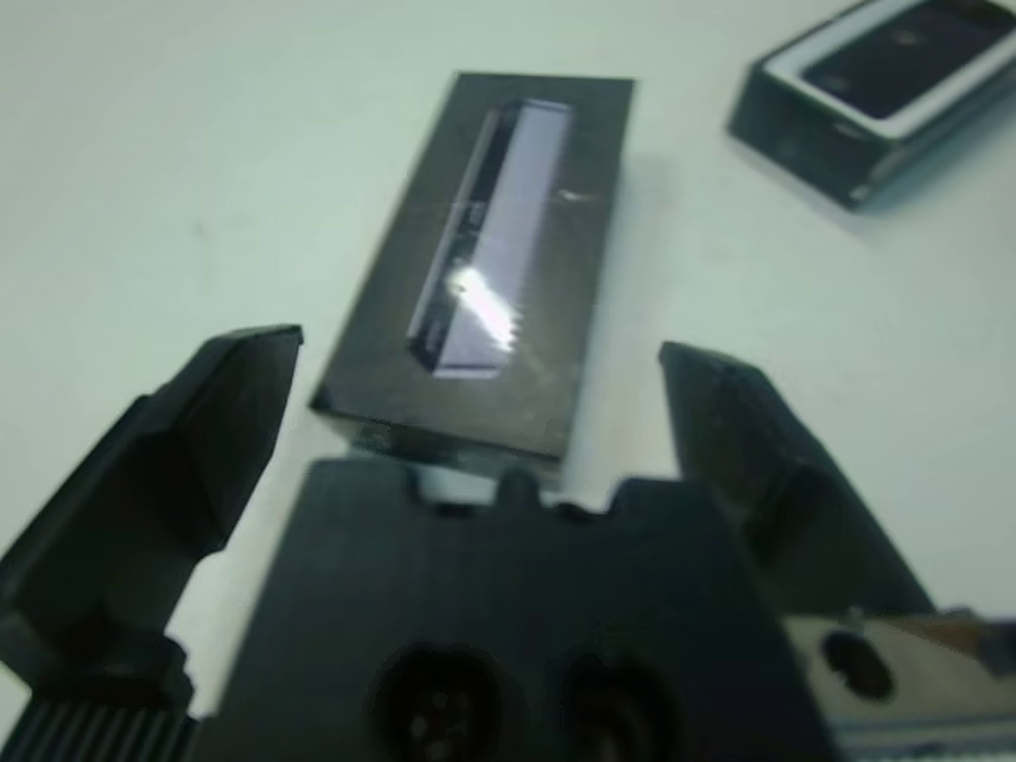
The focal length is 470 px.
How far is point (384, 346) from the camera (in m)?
0.10
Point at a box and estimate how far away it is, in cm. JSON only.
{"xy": [456, 364], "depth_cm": 9.6}
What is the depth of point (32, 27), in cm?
24.7
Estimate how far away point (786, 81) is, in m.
0.13
